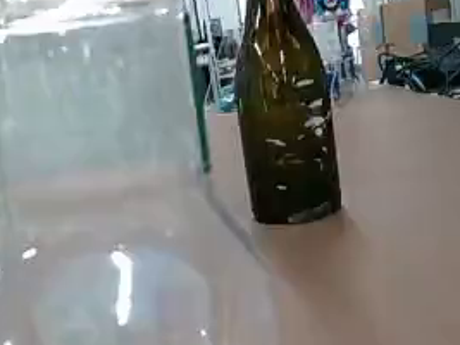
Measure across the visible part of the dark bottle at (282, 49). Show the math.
True span ≈ 6.8 cm
Edges: (238, 55), (315, 46)
Span in pixels = sqrt((315 - 238)^2 + (55 - 46)^2) = 78 px
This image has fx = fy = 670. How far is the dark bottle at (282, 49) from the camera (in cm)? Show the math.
Depth = focal length * true span / span in pixels = 670 * 6.8 / 78 = 58.4 cm
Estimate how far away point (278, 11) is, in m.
0.573
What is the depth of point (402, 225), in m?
0.557
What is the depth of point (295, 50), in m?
0.577
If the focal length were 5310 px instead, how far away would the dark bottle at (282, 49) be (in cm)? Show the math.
Depth = focal length * true span / span in pixels = 5310 * 6.8 / 78 = 462.9 cm
